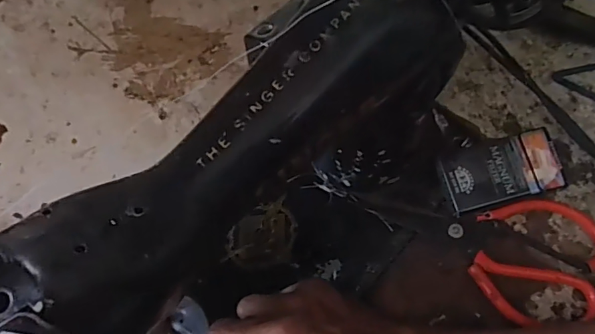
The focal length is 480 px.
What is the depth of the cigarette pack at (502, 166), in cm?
39.4
